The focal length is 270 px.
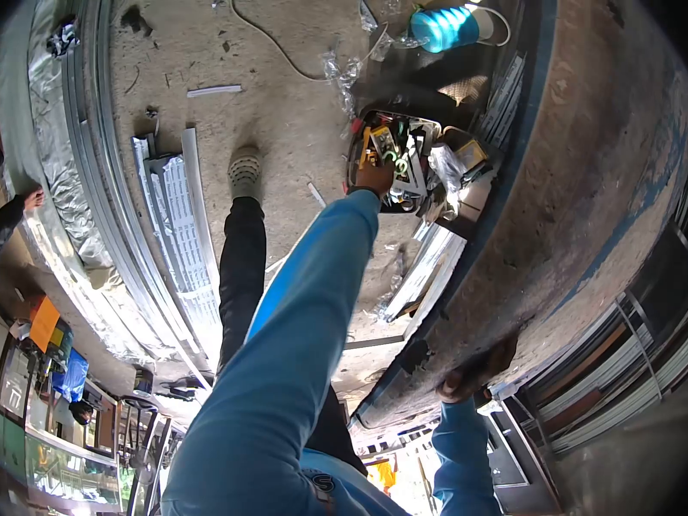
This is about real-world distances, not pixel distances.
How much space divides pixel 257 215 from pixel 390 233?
596 millimetres

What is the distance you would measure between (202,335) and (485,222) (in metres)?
1.551

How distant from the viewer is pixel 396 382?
1.284 feet

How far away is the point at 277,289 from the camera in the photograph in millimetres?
317

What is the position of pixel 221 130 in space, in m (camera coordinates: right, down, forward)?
(-0.380, -0.404, 0.698)

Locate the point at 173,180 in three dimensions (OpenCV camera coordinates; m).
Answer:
(-0.565, -0.267, 0.727)

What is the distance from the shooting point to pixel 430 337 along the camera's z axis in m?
0.303

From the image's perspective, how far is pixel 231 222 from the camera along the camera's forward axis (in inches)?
29.78

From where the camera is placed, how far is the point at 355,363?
210.5 cm

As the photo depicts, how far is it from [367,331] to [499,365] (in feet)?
4.813

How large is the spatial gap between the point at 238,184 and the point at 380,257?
0.754 meters

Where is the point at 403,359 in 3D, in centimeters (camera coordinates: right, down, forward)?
(8.9, 14.9, 36.2)

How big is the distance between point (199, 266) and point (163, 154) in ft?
1.687

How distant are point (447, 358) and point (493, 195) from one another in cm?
21.1

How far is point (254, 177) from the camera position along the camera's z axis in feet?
2.584

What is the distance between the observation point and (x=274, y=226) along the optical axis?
1.006 metres

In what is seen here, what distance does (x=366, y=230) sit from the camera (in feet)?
1.288

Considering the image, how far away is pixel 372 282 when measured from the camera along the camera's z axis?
4.643 feet
